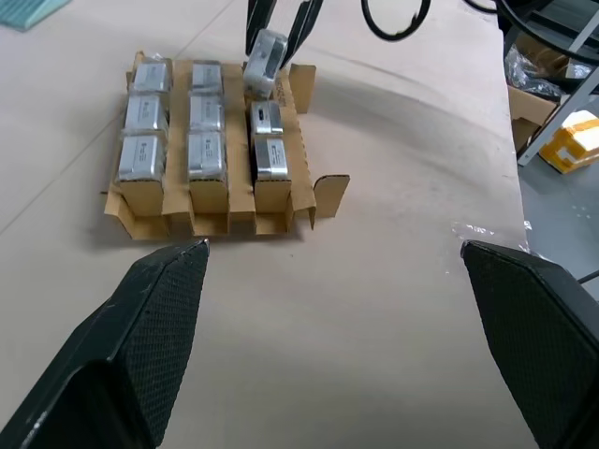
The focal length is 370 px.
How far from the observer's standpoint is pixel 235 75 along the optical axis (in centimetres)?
32.5

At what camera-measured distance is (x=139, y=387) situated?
62 millimetres

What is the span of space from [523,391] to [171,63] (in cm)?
33.4

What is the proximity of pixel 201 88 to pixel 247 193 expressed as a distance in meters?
0.10

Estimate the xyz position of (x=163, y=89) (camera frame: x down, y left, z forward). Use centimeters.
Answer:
(-10.6, 10.5, 28.3)

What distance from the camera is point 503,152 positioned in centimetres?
39.0

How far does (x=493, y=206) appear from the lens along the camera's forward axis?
34.3 centimetres

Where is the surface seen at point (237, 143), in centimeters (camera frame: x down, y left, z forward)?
(-6.2, 4.7, 27.6)

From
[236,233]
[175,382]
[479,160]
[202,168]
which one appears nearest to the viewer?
[175,382]

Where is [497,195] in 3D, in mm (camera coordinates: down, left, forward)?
(-30, -189, 351)

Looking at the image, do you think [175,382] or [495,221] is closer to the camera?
[175,382]

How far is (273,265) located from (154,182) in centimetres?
10.4

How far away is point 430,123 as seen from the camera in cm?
40.7

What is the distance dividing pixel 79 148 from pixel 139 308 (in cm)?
32.4

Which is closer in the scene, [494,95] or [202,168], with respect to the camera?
[202,168]

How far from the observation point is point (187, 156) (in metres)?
0.26

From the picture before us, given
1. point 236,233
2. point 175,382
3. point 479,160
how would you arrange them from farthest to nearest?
point 479,160 → point 236,233 → point 175,382

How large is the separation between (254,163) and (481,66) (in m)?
0.40

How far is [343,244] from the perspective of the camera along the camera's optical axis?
0.30 m

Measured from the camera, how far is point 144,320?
6.4 cm

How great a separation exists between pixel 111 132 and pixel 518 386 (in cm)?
36.6

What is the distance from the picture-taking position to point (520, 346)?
7.4 centimetres
